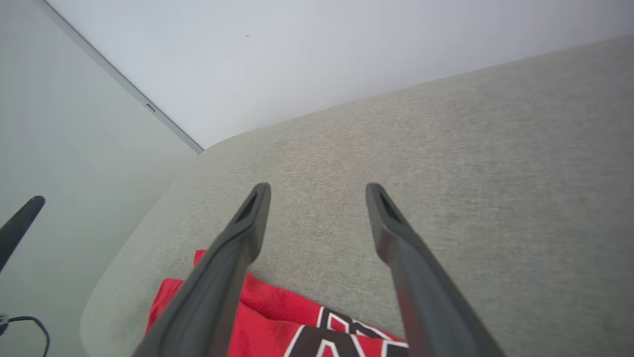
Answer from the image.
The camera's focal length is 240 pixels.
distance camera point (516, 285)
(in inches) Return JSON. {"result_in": 5.6}
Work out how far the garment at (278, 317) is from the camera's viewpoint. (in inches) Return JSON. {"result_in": 7.9}
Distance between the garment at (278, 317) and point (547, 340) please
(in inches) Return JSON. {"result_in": 7.0}
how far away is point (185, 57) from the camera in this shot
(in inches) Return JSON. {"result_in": 27.9}
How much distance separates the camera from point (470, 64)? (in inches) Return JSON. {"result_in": 17.5}
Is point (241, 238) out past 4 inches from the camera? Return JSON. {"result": false}
